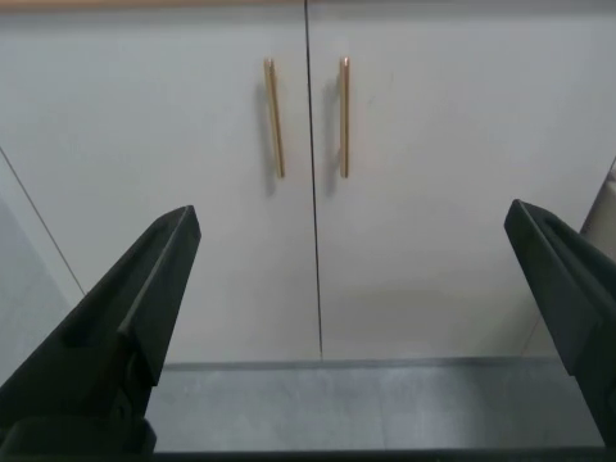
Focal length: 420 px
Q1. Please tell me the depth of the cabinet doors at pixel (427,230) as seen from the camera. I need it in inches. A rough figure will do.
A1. 25 in

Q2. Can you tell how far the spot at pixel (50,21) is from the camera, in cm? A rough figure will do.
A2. 44 cm

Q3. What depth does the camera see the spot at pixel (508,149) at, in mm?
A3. 539 mm

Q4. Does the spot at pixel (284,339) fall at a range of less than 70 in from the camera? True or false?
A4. true

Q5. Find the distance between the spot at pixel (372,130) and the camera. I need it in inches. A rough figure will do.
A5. 21 in

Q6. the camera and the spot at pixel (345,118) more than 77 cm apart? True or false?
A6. false

